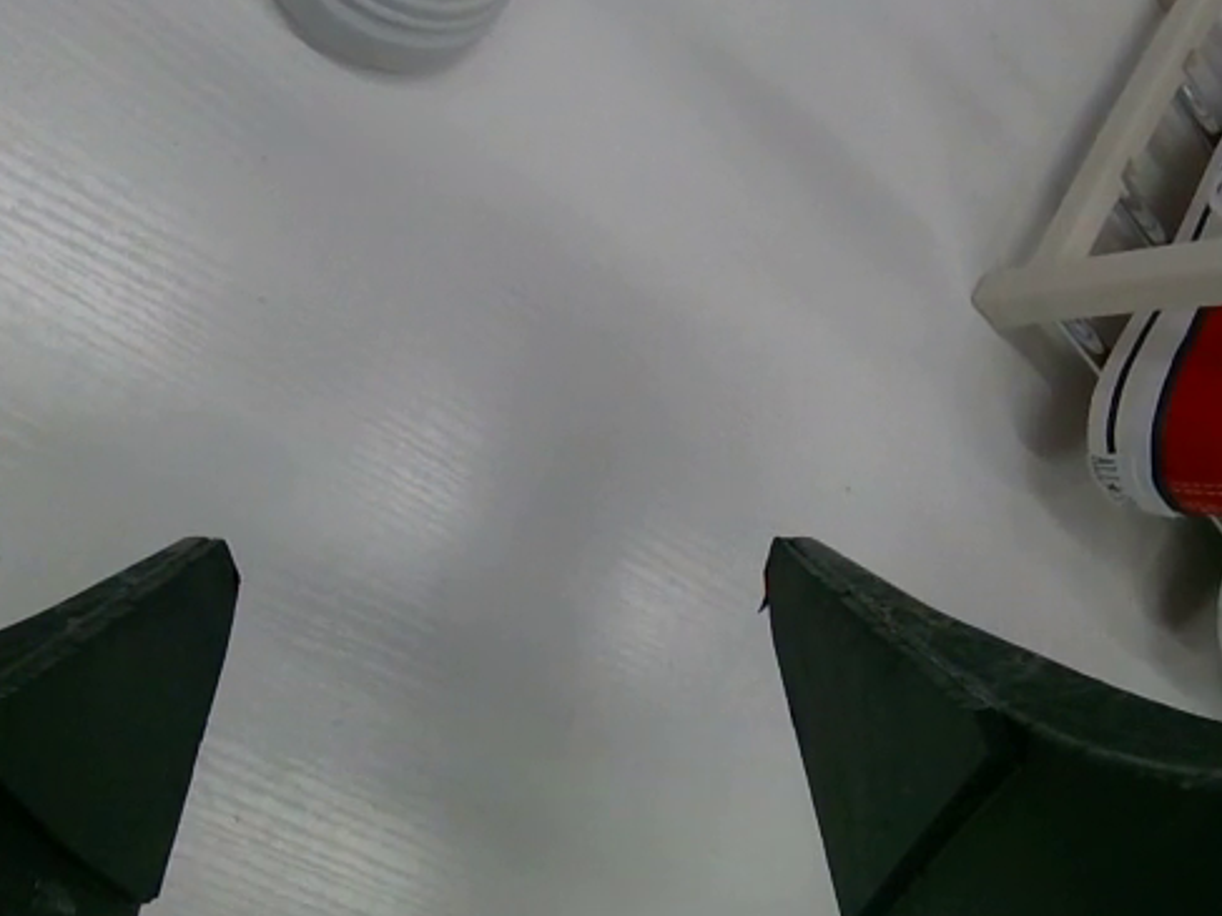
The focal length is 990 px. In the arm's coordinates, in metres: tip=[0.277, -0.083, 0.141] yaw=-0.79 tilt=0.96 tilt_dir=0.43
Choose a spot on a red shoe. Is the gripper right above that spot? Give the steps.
Red shoe: at (1208, 400)
Going straight down, the gripper lands at: (302, 508)
Gap right in the picture ≈ 0.290 m
Gap up in the picture ≈ 0.030 m
Picture right, in the arm's axes = (cos(yaw), sin(yaw)) = (cos(-0.79), sin(-0.79)) = (0.704, -0.710)
Picture up, in the arm's axes = (-sin(yaw), cos(yaw)) = (0.710, 0.704)
Move = gap right × picture right + gap up × picture up = 0.290 × (0.704, -0.710) + 0.030 × (0.710, 0.704) = (0.225, -0.185) m
Goal = tip + move = (0.277, -0.083) + (0.225, -0.185) = (0.502, -0.268) m
Length of the move = √(0.225² + (-0.185)²) = 0.291 m
Lined up (within 0.02 m)? 0.291 ≥ 0.02, so no
